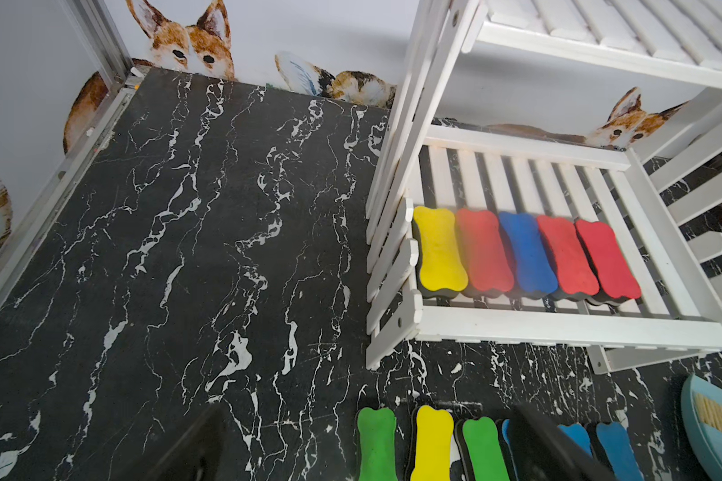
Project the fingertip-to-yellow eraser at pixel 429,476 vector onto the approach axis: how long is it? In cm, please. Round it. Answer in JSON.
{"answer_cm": 10}

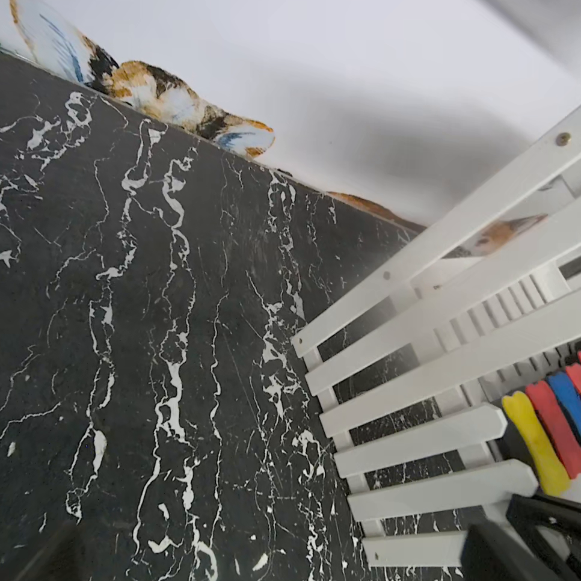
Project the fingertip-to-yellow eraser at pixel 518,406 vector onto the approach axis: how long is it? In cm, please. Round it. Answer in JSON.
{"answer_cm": 18}

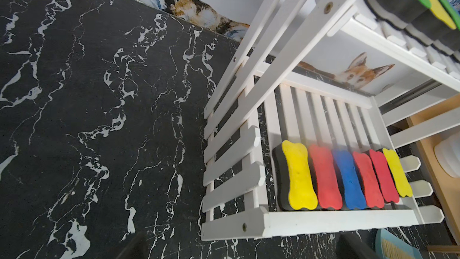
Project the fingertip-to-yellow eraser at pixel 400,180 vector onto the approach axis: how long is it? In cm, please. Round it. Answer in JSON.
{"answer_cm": 17}

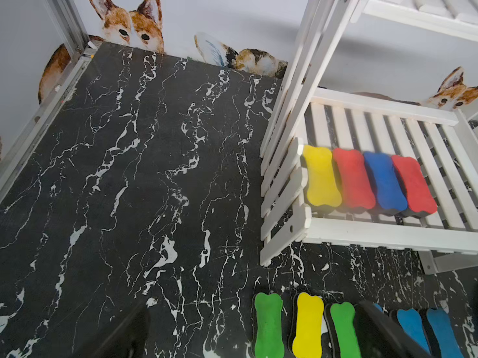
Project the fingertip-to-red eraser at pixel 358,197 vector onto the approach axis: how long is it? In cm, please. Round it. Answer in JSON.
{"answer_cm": 14}

